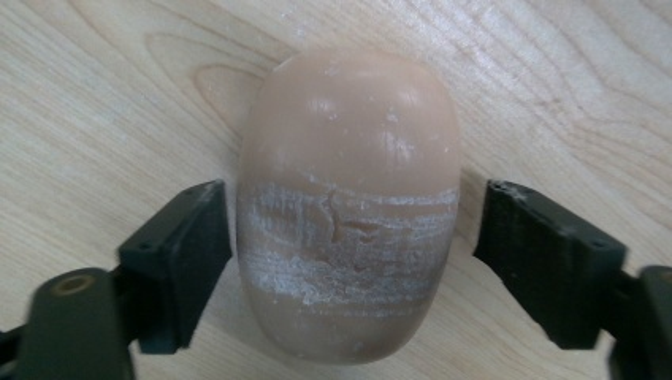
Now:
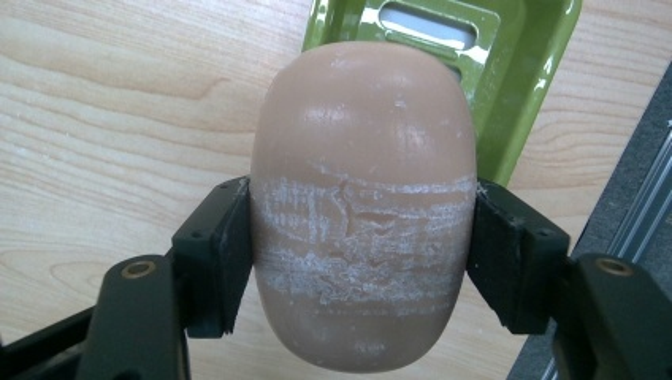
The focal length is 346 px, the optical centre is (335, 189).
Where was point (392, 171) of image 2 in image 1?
moved
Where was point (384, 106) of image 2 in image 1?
moved
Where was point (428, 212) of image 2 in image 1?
moved
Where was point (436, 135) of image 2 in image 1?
moved
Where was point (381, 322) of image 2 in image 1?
moved
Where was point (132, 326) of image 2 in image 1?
on the gripper
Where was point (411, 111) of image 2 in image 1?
moved
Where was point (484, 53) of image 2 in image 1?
out of view
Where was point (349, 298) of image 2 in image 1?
moved
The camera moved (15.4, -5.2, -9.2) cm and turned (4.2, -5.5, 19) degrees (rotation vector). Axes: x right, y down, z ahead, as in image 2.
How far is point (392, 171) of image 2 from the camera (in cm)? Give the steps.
In image 1: it moved, so can't triangulate
Estimated depth ~ 7.1 cm
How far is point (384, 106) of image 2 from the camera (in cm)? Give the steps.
In image 1: it moved, so can't triangulate
Estimated depth ~ 7.1 cm
